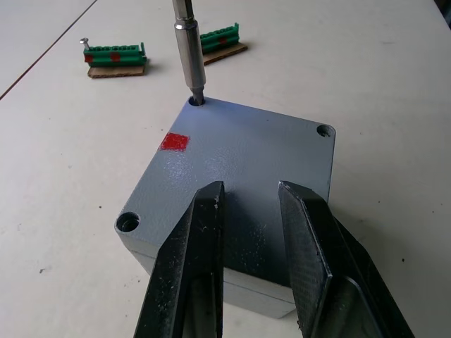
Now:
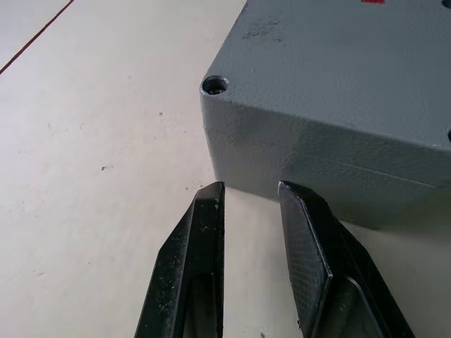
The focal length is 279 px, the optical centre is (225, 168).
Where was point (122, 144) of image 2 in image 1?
[61, 243]
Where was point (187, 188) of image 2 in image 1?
[125, 285]
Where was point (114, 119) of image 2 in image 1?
[53, 216]
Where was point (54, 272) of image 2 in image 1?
out of view
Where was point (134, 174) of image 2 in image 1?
[74, 275]
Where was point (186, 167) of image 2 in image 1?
[123, 263]
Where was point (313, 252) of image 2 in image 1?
on the gripper
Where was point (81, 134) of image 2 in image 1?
[19, 234]
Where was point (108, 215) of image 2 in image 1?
[47, 321]
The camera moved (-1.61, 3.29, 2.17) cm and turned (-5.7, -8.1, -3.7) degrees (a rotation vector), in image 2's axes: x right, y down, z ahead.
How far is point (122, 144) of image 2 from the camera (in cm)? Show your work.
Match in image 1: (61, 243)
Lens distortion: small
With the camera's turn undone = (61, 243) rotated by (5.7, 8.1, 3.7) degrees = (110, 201)
Parallax in y = 201 - 144 = 57 px
Pixels from centre = 201 - 168 = 33 px
Depth = (focal length * move down - pixels from centre * move ahead) / parallax = (279 * 3.29 - 33 * 2.17) / 57 = (917.91 - 71.61) / 57 = 846.3 / 57 = 14.8 cm
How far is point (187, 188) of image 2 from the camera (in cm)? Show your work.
Match in image 1: (125, 285)
Lens distortion: small
With the camera's turn undone = (125, 285) rotated by (5.7, 8.1, 3.7) degrees = (164, 245)
Parallax in y = 245 - 188 = 57 px
Pixels from centre = 245 - 168 = 77 px
Depth = (focal length * move down - pixels from centre * move ahead) / parallax = (279 * 3.29 - 77 * 2.17) / 57 = (917.91 - 167.09) / 57 = 750.82 / 57 = 13.2 cm
